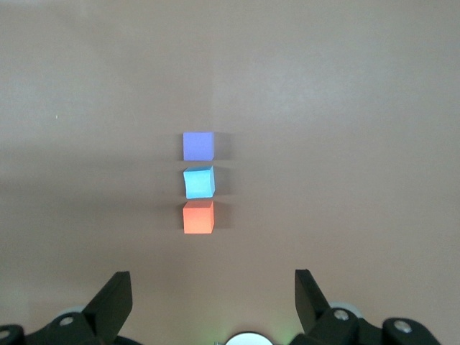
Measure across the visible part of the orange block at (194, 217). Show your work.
Real size ≈ 6.8 cm
Endpoints: (183, 217), (213, 217)
Size in pixels = 213 − 183 = 30 px
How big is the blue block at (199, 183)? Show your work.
Real size ≈ 6.9 cm
Endpoints: (198, 166), (200, 197)
Size in pixels = √((200 − 198)² + (197 − 166)²) = 31 px
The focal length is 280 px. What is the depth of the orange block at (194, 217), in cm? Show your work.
Depth = focal length × real size / size in pixels = 280 × 6.8 / 30 = 63.5 cm
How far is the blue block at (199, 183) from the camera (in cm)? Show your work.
Depth = focal length × real size / size in pixels = 280 × 6.9 / 31 = 62.3 cm
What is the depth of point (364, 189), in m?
0.65
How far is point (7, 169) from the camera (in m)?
0.68
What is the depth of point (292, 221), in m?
0.68
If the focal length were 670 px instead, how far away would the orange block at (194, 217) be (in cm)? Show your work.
Depth = focal length × real size / size in pixels = 670 × 6.8 / 30 = 151.9 cm
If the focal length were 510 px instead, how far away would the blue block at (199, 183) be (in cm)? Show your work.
Depth = focal length × real size / size in pixels = 510 × 6.9 / 31 = 113.5 cm
